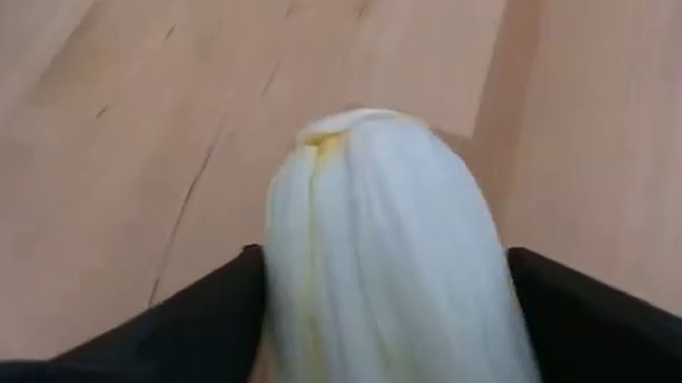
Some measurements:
### Tell me the distance between the spot at (348, 97) and the stalk seen at (382, 254). Answer in mm. Format: JSON
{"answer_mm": 75}

### Of the two, the spot at (469, 121) and the stalk seen at (382, 254), which is closest to the camera? Format: JSON
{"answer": "stalk seen at (382, 254)"}

### Of the two, the spot at (348, 97) and the spot at (296, 358), which is closest to the camera? Format: JSON
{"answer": "spot at (296, 358)"}

### Give me the range from the camera to the spot at (6, 356). Answer in mm. Format: JSON
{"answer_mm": 117}

### Determine the distance from the spot at (235, 181) to the spot at (6, 356). Answer in mm. Format: JSON
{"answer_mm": 72}

### Give me the range from the camera to the spot at (195, 211). Answer in mm. Format: JSON
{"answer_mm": 133}

### Tell me the distance from the viewpoint to the spot at (80, 218). Answer in mm. Format: JSON
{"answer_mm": 131}

